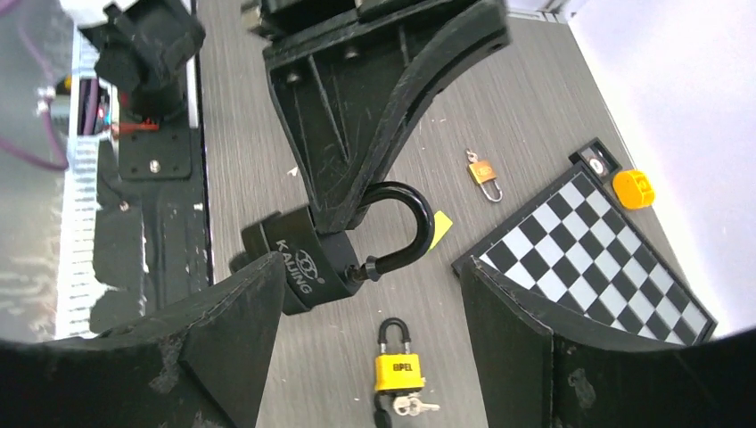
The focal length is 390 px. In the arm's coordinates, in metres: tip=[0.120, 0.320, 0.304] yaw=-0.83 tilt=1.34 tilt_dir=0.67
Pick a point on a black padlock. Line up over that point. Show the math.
Black padlock: at (326, 275)
Spot straight below the gripper: (342, 291)
Error right in the image ≈ -0.009 m
Error up in the image ≈ 0.007 m
Image right, in the arm's axes = (cos(yaw), sin(yaw)) = (cos(-0.83), sin(-0.83)) = (0.675, -0.738)
Image up, in the arm's axes = (-sin(yaw), cos(yaw)) = (0.738, 0.675)
Move = error right × image right + error up × image up = -0.009 × (0.675, -0.738) + 0.007 × (0.738, 0.675) = (-0.001, 0.011) m
Goal = tip + move = (0.120, 0.320) + (-0.001, 0.011) = (0.119, 0.331) m
Distance to move = √((-0.001)² + 0.011²) = 0.011 m
Lined up before the move (within 0.02 m)? 0.011 < 0.02, so yes
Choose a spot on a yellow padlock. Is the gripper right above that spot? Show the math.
Yellow padlock: at (400, 379)
Spot straight below the gripper: (342, 291)
Error right in the image ≈ 0.108 m
Error up in the image ≈ -0.031 m
Image right, in the arm's axes = (cos(yaw), sin(yaw)) = (cos(-0.83), sin(-0.83)) = (0.675, -0.738)
Image up, in the arm's axes = (-sin(yaw), cos(yaw)) = (0.738, 0.675)
Move = error right × image right + error up × image up = 0.108 × (0.675, -0.738) + (-0.031) × (0.738, 0.675) = (0.050, -0.101) m
Goal = tip + move = (0.120, 0.320) + (0.050, -0.101) = (0.170, 0.219) m
Distance to move = √(0.050² + (-0.101)²) = 0.113 m
Lined up (within 0.02 m)? 0.113 ≥ 0.02, so no
